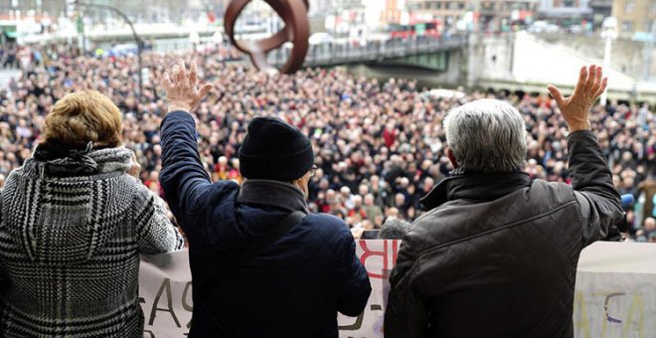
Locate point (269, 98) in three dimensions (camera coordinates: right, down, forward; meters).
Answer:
(-1.60, -1.93, 20.64)

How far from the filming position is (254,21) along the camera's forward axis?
72.8 meters

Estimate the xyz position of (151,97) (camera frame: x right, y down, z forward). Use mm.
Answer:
(-4935, -1988, 20938)

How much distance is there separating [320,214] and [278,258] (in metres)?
0.16

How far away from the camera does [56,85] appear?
19125mm

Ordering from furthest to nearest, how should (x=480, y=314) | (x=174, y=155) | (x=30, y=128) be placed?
(x=30, y=128), (x=174, y=155), (x=480, y=314)

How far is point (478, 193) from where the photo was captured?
70.1 inches

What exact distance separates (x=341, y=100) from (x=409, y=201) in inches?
503

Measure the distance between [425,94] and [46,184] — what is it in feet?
88.0

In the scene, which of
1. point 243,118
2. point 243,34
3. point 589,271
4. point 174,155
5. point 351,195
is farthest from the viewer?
point 243,34

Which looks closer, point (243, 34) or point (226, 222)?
point (226, 222)

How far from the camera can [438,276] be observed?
174 centimetres

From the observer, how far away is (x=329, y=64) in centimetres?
4241

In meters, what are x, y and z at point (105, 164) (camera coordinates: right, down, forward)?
(-0.58, -0.01, 1.95)

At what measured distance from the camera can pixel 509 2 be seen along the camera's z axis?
243ft

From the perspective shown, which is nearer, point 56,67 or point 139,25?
point 56,67

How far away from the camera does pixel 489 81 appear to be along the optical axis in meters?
52.0

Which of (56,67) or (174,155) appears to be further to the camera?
(56,67)

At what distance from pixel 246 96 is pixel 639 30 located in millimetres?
44707

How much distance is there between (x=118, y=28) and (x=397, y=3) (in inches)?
956

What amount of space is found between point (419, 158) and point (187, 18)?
64.4 metres

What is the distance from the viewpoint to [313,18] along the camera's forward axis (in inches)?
2876

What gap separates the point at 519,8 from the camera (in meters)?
75.8
